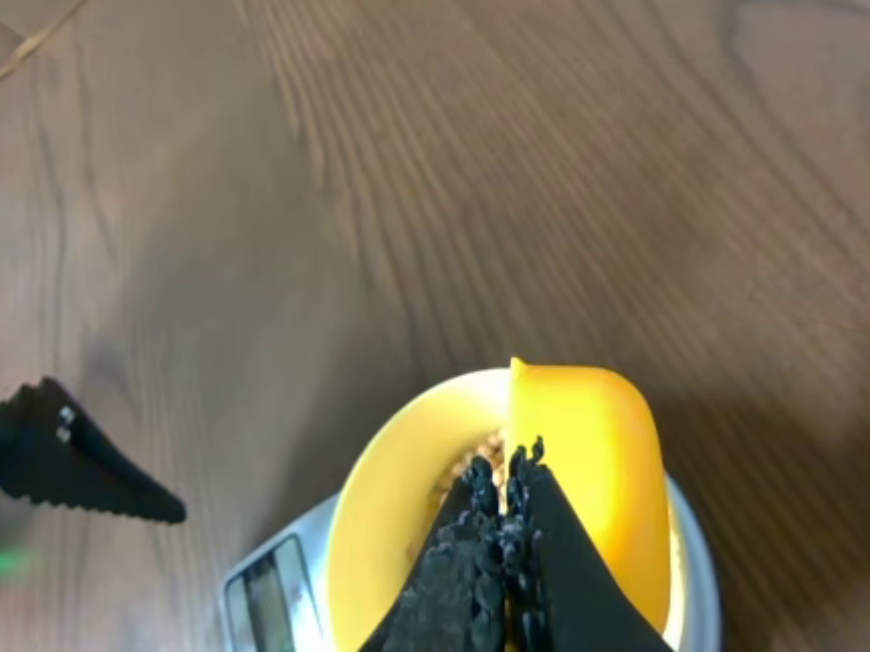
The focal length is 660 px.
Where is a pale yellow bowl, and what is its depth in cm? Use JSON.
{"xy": [457, 412], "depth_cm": 23.9}
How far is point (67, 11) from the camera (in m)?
0.755
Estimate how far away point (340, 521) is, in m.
0.227
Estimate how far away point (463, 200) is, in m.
0.372
